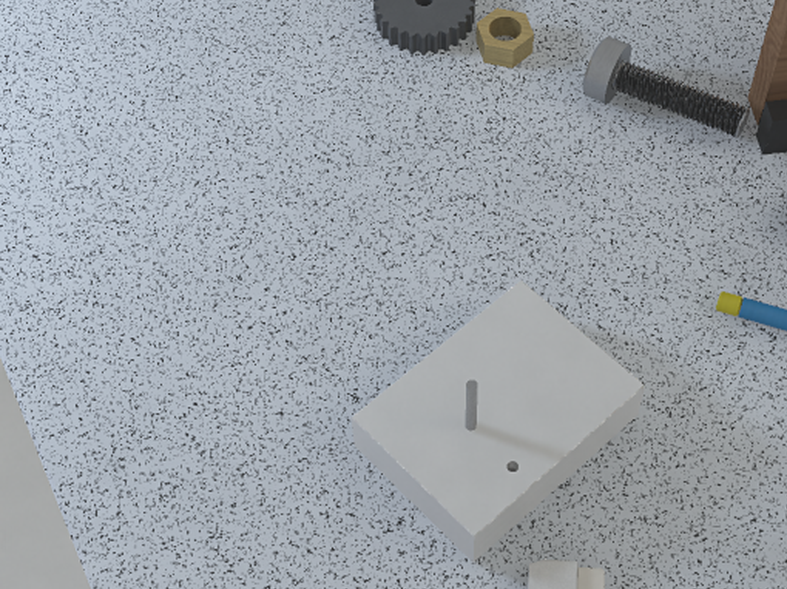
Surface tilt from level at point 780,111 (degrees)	1 deg
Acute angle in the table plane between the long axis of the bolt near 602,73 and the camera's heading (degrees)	57 deg
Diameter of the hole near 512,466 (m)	0.005 m
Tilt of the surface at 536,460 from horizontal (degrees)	0 deg
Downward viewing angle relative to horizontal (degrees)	57 deg
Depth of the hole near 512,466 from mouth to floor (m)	0.006 m
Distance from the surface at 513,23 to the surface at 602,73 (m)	0.064 m
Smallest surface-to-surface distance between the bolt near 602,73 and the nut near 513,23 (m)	0.036 m
